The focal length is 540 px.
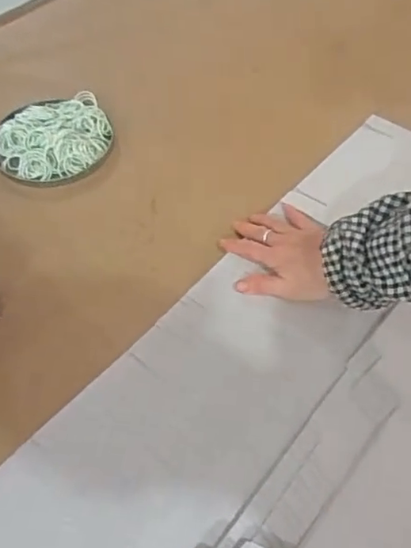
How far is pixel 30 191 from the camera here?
68.1 cm

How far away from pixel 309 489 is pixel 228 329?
6.56 inches

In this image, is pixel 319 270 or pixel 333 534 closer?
pixel 333 534

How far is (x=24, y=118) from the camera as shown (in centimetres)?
72.2

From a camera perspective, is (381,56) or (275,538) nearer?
(275,538)

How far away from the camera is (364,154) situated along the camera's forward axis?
701 mm

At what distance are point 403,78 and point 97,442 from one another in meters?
0.888

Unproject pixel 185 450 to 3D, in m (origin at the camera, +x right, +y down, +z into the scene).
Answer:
(-0.017, 0.155, 0.477)

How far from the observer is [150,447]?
18.85 inches

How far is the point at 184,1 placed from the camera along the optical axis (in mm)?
965

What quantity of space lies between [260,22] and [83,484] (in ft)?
2.840

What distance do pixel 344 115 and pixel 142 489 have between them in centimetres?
86.7

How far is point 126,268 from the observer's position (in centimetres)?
64.4

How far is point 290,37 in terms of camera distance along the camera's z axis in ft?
3.312

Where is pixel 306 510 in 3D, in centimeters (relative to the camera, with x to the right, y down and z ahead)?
(8.3, 19.4, 44.6)

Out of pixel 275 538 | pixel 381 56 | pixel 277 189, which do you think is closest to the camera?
pixel 275 538

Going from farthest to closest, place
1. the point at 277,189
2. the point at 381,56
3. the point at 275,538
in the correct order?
the point at 277,189
the point at 381,56
the point at 275,538

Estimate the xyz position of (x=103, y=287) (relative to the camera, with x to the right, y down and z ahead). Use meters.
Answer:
(-0.119, 0.015, 0.627)

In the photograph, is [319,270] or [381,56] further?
[381,56]

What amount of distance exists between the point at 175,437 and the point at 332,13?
847mm

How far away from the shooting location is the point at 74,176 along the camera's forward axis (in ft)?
2.253

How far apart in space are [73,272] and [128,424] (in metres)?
0.213

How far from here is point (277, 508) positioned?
447 millimetres
